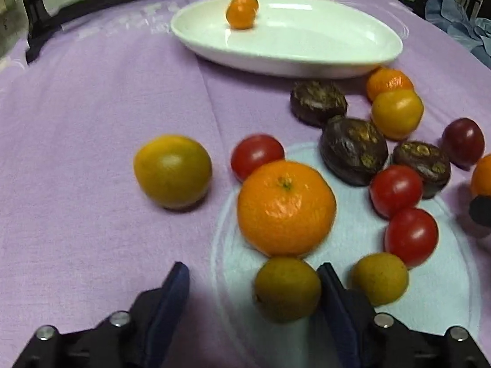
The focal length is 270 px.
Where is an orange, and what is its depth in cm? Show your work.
Position in the image: (285, 202)
Edges: (237, 207), (335, 209)
Apparent size = √((335 − 237)² + (209 − 207)²) = 98 px
Real size ≈ 4.3 cm
Depth = focal length × real size ÷ apparent size = 270 × 4.3 ÷ 98 = 11.8 cm
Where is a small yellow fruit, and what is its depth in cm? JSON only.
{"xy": [380, 275], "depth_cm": 10.5}
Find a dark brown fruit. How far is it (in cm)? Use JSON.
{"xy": [353, 148], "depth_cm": 14.5}
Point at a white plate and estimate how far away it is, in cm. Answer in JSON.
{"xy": [300, 35], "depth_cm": 27.6}
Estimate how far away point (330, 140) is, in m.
0.151
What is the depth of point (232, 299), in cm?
11.8
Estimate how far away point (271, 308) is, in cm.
10.4
